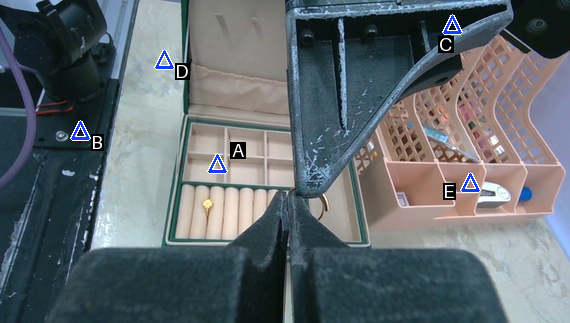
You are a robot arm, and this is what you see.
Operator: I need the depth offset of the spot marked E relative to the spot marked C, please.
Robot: 11.4 in
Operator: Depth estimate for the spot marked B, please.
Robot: 14.7 in
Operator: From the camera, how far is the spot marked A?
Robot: 14.4 in
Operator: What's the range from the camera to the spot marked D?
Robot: 19.1 in
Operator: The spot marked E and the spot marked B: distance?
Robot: 21.3 in
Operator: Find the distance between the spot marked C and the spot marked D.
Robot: 18.4 in
